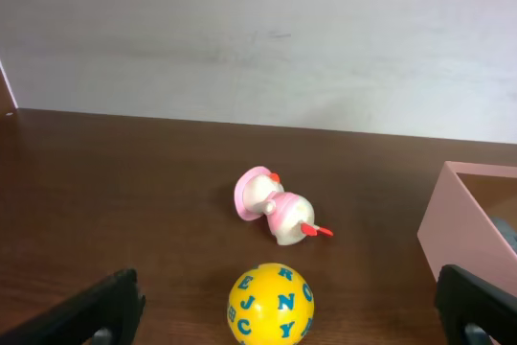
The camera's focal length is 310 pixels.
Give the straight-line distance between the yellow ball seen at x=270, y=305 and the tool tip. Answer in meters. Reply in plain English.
Measured at the fingertips, my distance to the yellow ball seen at x=270, y=305 is 0.141 meters.
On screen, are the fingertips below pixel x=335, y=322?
No.
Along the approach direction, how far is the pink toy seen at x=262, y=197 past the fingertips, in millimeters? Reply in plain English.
Moving straight along its axis, the tool tip reaches the level of the pink toy seen at x=262, y=197 after 231 millimeters.
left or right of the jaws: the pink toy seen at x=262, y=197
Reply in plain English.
Relative to the end effector, the pink toy seen at x=262, y=197 falls on the left.
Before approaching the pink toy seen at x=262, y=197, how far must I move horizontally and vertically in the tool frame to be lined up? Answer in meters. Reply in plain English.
The in-plane displacement from the gripper axis to the pink toy seen at x=262, y=197 amounts to 0.033 meters to the left and 0.106 meters down.
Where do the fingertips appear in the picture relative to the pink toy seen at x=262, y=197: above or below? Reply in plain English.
The fingertips appear below the pink toy seen at x=262, y=197 in the picture.
